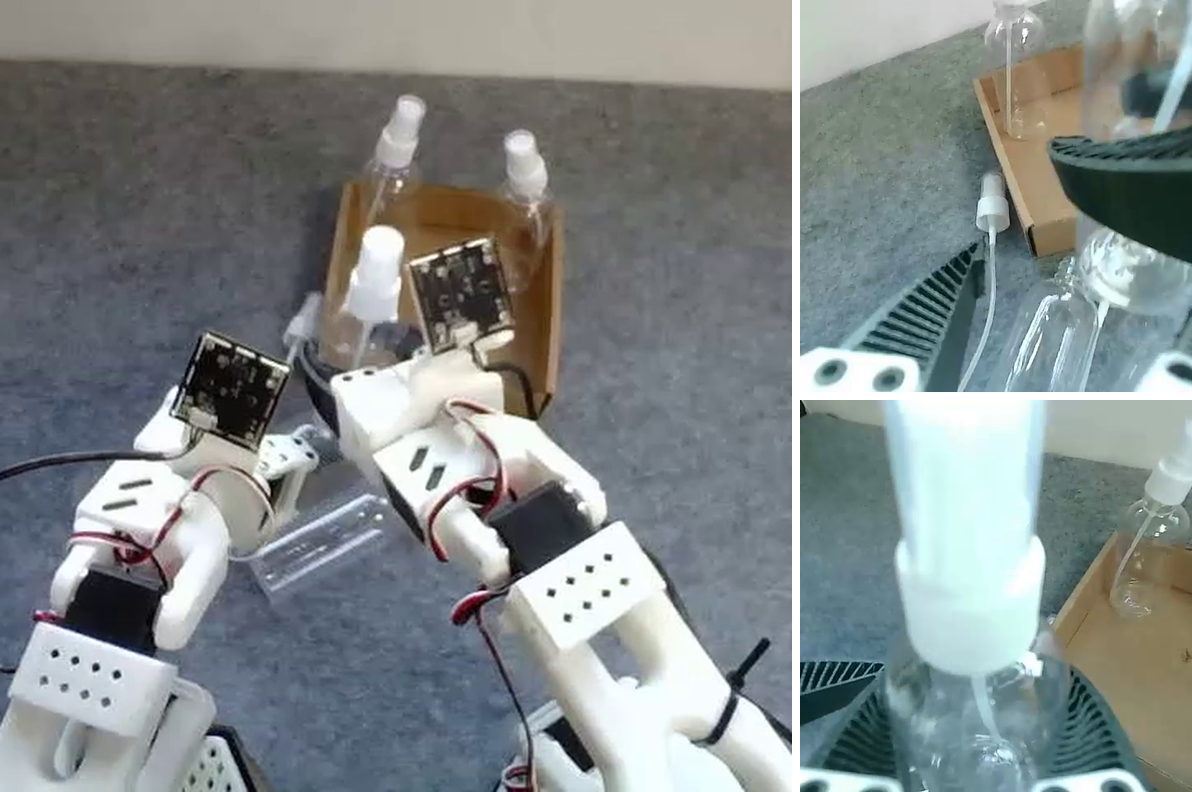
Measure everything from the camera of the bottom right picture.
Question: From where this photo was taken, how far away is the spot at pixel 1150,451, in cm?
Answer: Approx. 39.1 cm

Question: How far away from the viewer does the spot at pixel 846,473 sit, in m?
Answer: Approx. 0.462 m

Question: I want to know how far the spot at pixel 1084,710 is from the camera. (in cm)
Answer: Approx. 9.5 cm

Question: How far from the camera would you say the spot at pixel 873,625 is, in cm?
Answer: Approx. 31.6 cm

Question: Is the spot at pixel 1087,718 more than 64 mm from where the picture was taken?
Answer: Yes

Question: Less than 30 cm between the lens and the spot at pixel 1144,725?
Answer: Yes

